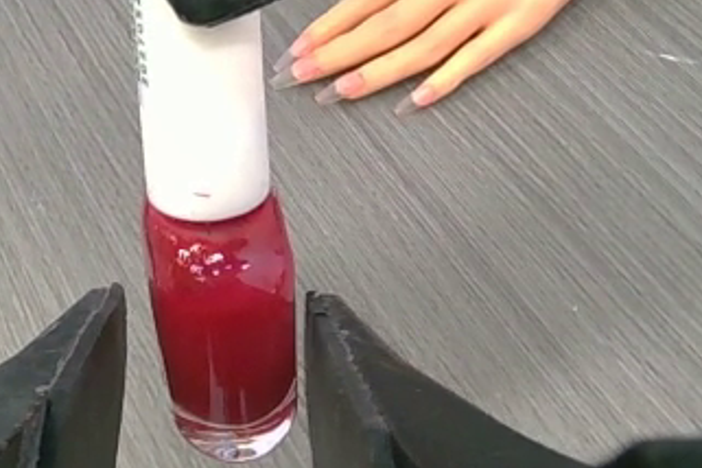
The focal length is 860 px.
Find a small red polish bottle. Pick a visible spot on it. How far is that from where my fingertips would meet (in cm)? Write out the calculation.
Where the fingertips would meet: at (210, 317), depth: about 14.9 cm
Small red polish bottle: at (219, 263), depth: about 10.7 cm
Forward = object depth - fingertip depth = 10.7 - 14.9 = -4.2 cm
Right of the fingertips: about 0.2 cm
Down from the fingertips: about -1.2 cm
Distance = sqrt(forward^2 + right^2 + down^2) = sqrt((-4.2)^2 + 0.2^2 + (-1.2)^2) = 4.4 cm
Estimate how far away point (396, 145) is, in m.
0.38
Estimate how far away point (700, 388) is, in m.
0.31
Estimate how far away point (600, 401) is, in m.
0.31
